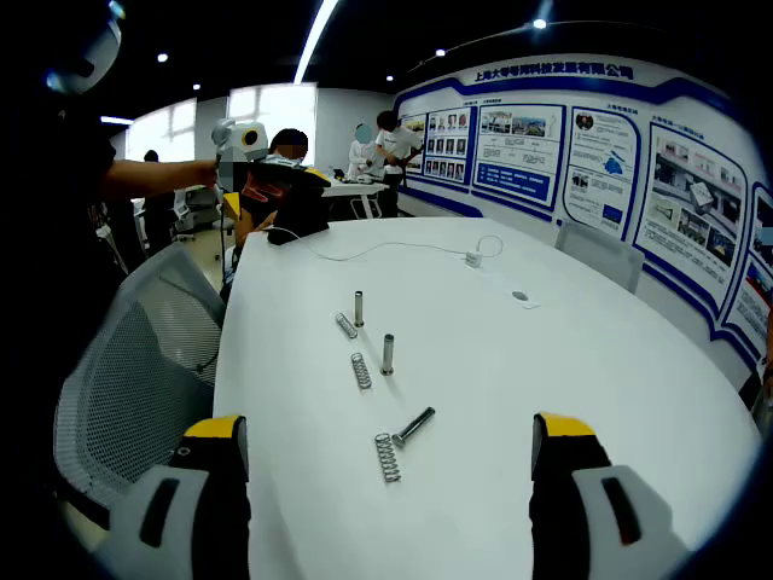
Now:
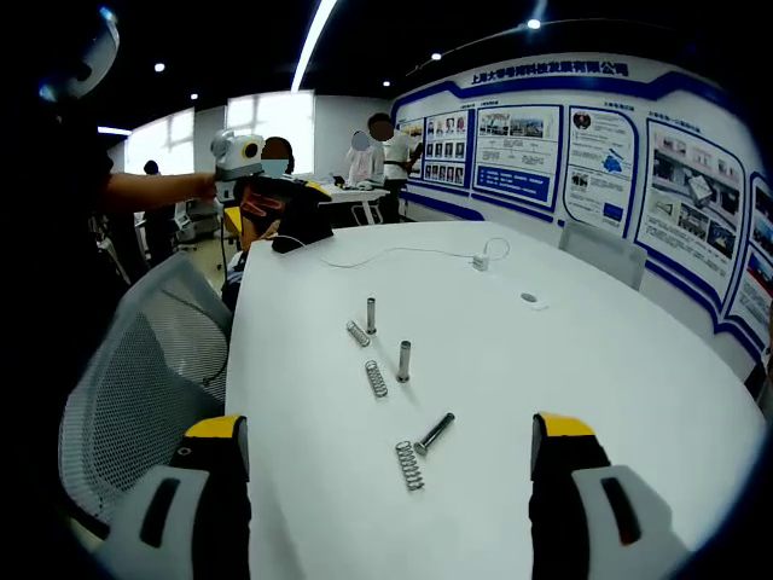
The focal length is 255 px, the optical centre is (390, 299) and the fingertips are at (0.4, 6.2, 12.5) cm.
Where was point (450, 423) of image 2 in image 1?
[431, 417]
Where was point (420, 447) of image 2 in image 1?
[398, 440]
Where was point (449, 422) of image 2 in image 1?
[429, 416]
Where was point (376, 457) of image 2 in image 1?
[358, 449]
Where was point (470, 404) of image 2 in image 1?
[454, 399]
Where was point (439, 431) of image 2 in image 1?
[418, 425]
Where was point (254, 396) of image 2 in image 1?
[243, 384]
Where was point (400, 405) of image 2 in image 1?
[383, 397]
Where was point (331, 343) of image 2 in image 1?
[321, 335]
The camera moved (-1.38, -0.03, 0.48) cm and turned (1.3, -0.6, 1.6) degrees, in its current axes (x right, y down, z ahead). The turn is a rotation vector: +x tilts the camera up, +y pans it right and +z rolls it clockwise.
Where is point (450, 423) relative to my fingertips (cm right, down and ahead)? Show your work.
In image 1: (431, 417)
Lens distortion: too large to triangulate
Depth ≈ 25.5 cm
Right of the camera ≈ 6.7 cm
Down from the camera ≈ 13.9 cm
Offset = (right, down, depth) - fingertips = (6.7, 13.9, 25.5) - (0.4, 6.2, 12.5) = (6.3, 7.7, 13.0) cm
Between the fingers? no
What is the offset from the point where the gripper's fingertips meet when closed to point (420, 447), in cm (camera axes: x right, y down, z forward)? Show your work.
In image 1: (398, 440)
Lens distortion: too large to triangulate
Depth ≈ 22.3 cm
Right of the camera ≈ 3.0 cm
Down from the camera ≈ 14.8 cm
Offset = (right, down, depth) - fingertips = (3.0, 14.8, 22.3) - (0.4, 6.2, 12.5) = (2.6, 8.6, 9.8) cm
Between the fingers? no
